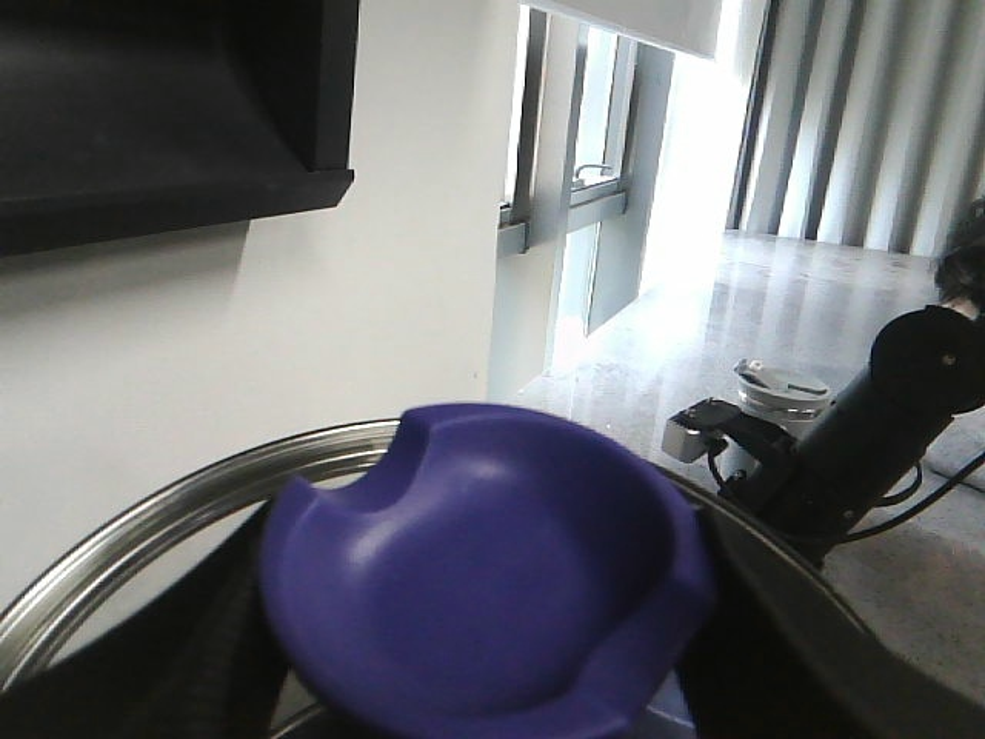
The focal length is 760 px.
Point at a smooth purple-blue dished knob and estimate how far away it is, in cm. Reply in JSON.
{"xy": [508, 584], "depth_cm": 9.7}
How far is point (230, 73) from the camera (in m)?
0.40
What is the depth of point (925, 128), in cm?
217.9
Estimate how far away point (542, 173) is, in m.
1.71
